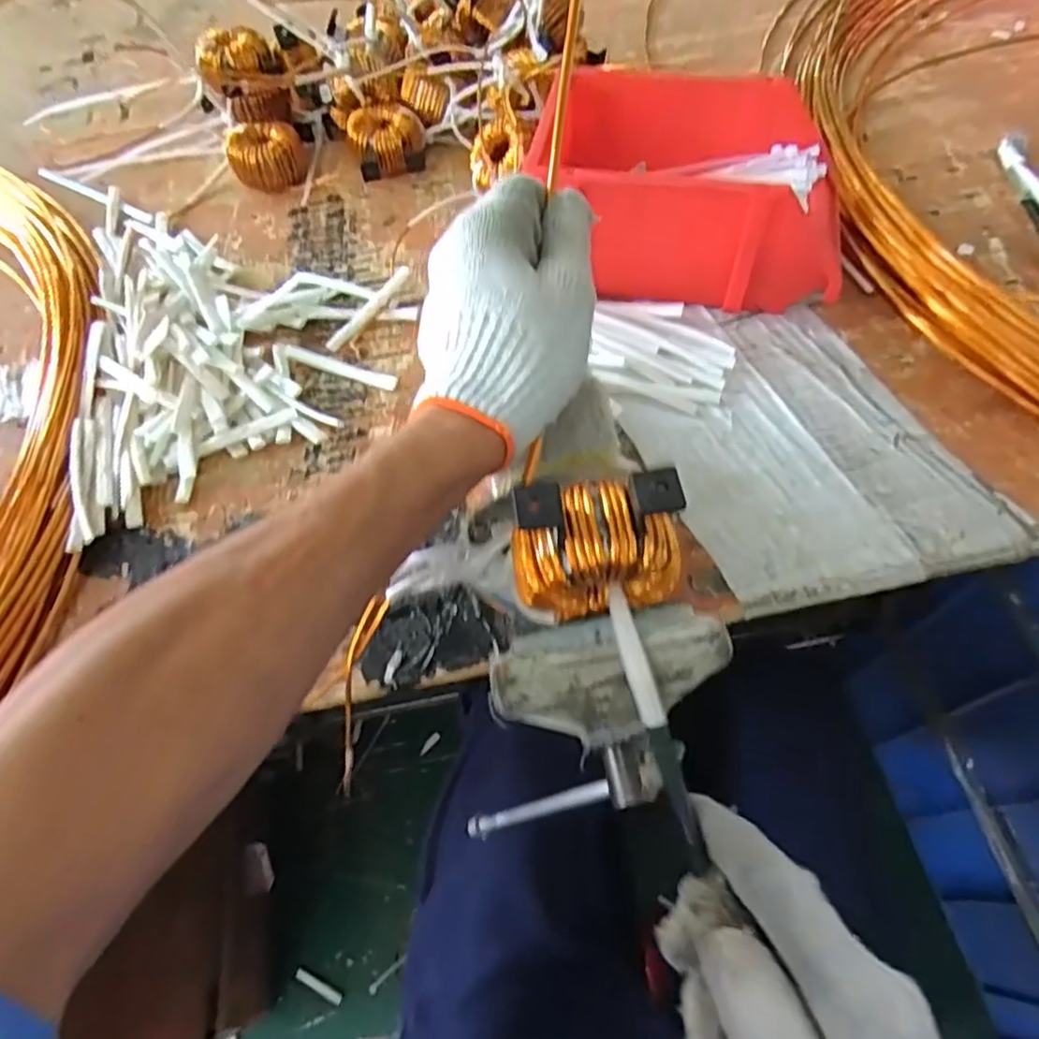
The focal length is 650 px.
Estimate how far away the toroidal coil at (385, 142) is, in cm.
66.1
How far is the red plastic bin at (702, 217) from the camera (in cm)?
54.7
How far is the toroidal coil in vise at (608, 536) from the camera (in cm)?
27.4
